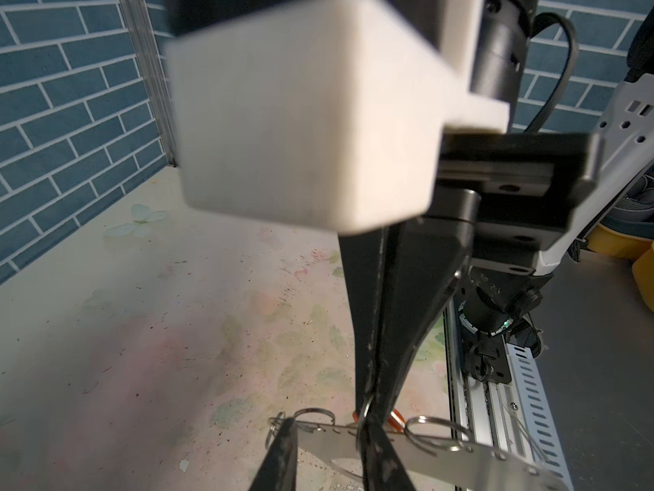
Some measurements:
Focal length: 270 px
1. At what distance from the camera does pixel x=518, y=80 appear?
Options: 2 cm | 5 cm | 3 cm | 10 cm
10 cm
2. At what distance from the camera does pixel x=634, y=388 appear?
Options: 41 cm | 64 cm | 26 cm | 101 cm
41 cm
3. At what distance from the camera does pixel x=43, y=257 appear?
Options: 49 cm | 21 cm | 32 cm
49 cm
